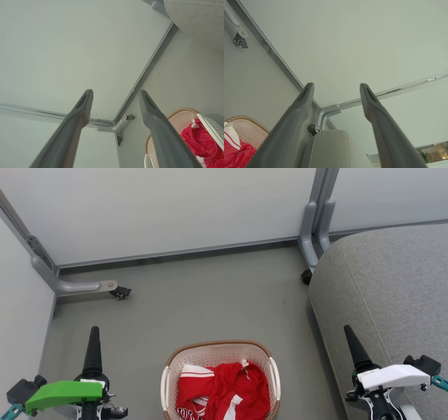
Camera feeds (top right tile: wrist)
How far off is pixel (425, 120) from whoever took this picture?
The camera sees pixel (425, 120) at a depth of 103.4 centimetres.

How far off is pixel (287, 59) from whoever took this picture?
The camera sees pixel (287, 59) at a depth of 72.2 centimetres.

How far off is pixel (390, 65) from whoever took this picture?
The camera sees pixel (390, 65) at a depth of 73.3 centimetres.

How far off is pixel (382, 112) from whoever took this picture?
The camera sees pixel (382, 112) at a depth of 7.6 centimetres.

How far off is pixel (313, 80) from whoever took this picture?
The camera sees pixel (313, 80) at a depth of 81.2 centimetres.

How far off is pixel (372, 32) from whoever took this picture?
The camera sees pixel (372, 32) at a depth of 61.6 centimetres.

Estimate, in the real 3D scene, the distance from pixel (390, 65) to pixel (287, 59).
The vector from pixel (390, 65) to pixel (287, 59) has a length of 65.9 centimetres.

